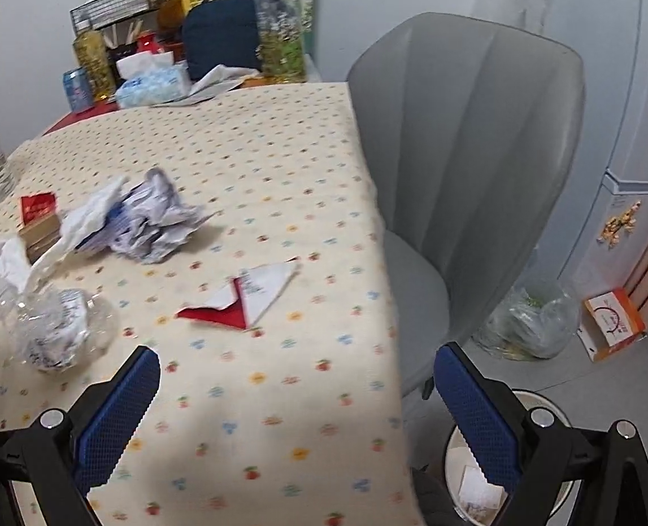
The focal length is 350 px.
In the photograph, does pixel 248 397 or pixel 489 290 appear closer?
pixel 248 397

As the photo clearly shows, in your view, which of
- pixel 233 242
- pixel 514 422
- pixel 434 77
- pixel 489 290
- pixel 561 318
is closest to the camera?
pixel 514 422

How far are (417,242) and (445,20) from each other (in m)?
0.46

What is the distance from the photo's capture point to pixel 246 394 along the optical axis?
17.8 centimetres

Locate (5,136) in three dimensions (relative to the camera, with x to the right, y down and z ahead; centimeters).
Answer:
(-128.2, -50.6, 88.8)

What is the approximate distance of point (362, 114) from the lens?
637 mm

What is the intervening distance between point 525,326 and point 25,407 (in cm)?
105.5

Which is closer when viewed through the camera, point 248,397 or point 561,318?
point 248,397

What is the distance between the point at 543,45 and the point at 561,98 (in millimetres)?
122

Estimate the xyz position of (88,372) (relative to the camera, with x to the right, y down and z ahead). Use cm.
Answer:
(-15.1, 7.4, 18.0)

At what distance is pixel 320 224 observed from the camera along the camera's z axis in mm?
283

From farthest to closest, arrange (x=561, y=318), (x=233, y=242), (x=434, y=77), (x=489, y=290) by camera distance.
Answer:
(x=561, y=318)
(x=434, y=77)
(x=489, y=290)
(x=233, y=242)

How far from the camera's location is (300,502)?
0.447ft

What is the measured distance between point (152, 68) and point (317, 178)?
47.2 cm

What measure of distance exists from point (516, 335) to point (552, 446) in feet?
3.31

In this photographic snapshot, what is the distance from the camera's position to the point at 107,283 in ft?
0.78

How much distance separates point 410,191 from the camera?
66.7cm

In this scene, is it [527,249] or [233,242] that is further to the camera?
[527,249]

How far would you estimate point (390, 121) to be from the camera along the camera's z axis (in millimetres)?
625

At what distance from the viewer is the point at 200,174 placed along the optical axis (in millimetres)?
351

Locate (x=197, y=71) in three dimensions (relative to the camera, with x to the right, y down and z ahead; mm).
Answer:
(-260, -402, 613)

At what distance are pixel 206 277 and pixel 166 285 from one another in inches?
1.21

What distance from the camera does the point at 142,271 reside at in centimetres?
24.6
